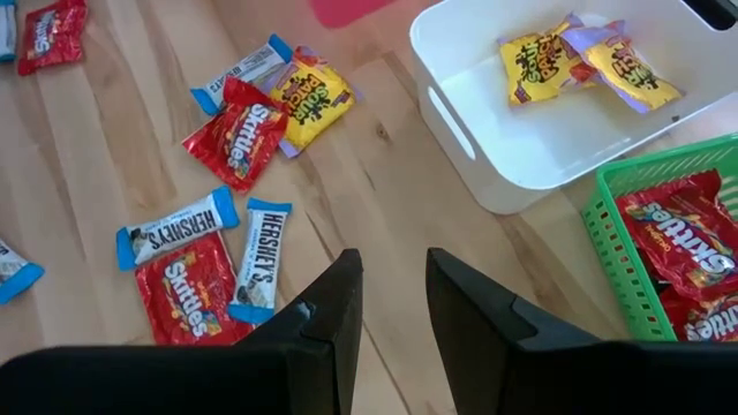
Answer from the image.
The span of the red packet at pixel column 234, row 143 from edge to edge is 6.0 cm.
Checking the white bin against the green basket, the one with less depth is the green basket.
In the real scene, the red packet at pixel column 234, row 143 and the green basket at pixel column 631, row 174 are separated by 27.9 cm, point to point.
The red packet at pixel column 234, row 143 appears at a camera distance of 29.9 cm.
